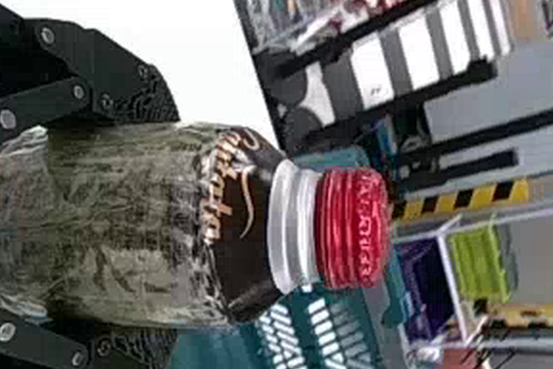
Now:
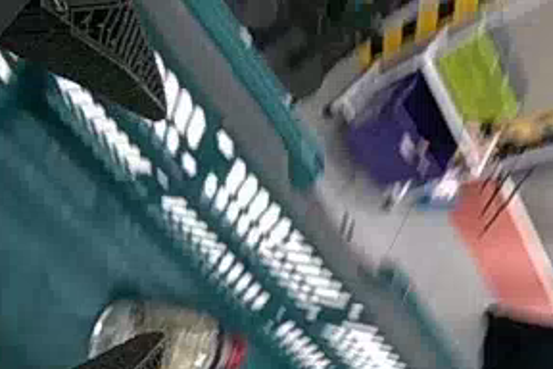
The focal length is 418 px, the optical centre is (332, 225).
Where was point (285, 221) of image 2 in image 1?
[359, 345]
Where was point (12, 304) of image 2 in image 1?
hidden
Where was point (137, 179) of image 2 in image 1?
hidden
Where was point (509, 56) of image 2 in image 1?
[509, 252]
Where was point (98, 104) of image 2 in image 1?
hidden
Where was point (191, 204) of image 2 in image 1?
[287, 313]
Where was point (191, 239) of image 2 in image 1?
[269, 338]
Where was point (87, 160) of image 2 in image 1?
hidden
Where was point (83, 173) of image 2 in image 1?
hidden
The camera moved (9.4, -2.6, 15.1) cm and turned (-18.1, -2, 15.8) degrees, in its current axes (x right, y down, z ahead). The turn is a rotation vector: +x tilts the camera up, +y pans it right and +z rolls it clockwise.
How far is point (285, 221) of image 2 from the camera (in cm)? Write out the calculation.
Match in image 1: (359, 345)
Lens distortion: small
Without the rotation = (359, 345) rotated by (18.1, 2, -15.8) degrees = (385, 198)
Parallax in x = 385 − 285 = 100 px
Pixels from centre = 385 − 332 = 53 px
Depth = (focal length × move right − pixels from centre × move ahead) ÷ parallax = (418 × 9.4 − 53 × 15.1) ÷ 100 = (3929.2 − 800.3) ÷ 100 = 3128.9 ÷ 100 = 31.3 cm
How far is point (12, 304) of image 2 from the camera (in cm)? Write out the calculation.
Match in image 1: hidden, so can't triangulate
Depth ≈ 33.6 cm
